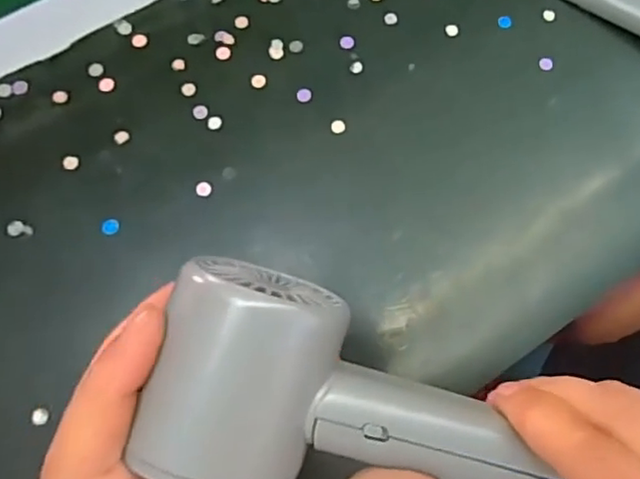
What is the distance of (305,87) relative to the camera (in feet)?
1.189

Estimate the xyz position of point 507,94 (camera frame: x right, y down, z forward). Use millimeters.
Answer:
(115, -90, 343)

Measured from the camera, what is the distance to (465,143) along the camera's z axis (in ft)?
1.135

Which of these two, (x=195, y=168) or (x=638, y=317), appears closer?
(x=195, y=168)

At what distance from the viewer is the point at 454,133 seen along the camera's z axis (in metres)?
0.347

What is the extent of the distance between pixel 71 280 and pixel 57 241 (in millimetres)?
24

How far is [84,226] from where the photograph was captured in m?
0.368

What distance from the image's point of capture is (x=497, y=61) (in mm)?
347

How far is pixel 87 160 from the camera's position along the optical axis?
0.375 m

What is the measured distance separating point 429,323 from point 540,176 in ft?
0.354

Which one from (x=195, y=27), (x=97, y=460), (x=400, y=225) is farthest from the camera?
(x=195, y=27)

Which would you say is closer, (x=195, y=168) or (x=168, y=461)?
(x=168, y=461)

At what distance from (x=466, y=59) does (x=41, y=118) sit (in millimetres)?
253

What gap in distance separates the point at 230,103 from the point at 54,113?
0.101m

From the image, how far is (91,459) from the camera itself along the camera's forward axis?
18.2cm

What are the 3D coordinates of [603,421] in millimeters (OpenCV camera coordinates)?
(92, 59, 185)

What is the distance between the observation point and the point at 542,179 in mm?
334

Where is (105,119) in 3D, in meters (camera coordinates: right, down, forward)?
(-0.119, -0.074, 0.379)

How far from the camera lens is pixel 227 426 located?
0.188 meters

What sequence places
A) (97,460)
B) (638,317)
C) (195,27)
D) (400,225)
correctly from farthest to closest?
(638,317) → (195,27) → (400,225) → (97,460)

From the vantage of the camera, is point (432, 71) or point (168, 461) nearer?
point (168, 461)

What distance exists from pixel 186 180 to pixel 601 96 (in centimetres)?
24.9

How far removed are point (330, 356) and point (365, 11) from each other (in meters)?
0.250
